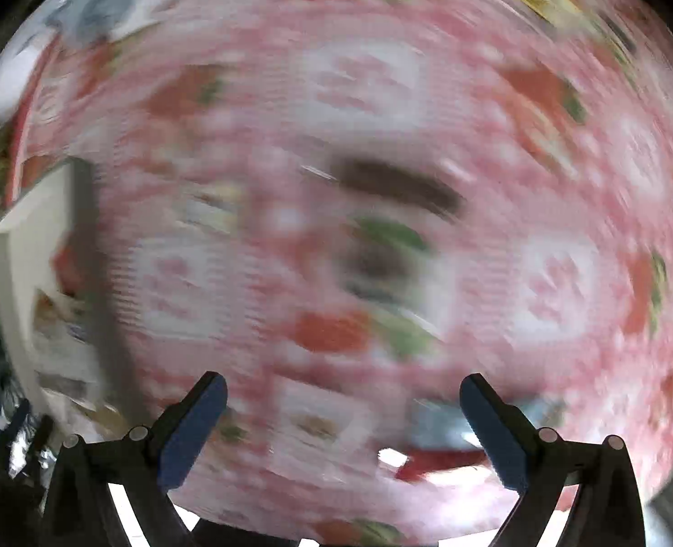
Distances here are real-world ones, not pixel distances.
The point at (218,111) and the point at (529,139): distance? 19.6cm
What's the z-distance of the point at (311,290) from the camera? 15.5cm
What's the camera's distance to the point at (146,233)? 16.3cm
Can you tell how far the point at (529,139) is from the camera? 13.0cm
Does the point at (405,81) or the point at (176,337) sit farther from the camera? The point at (176,337)
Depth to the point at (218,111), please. 14.9cm
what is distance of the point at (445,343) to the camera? 14.9cm
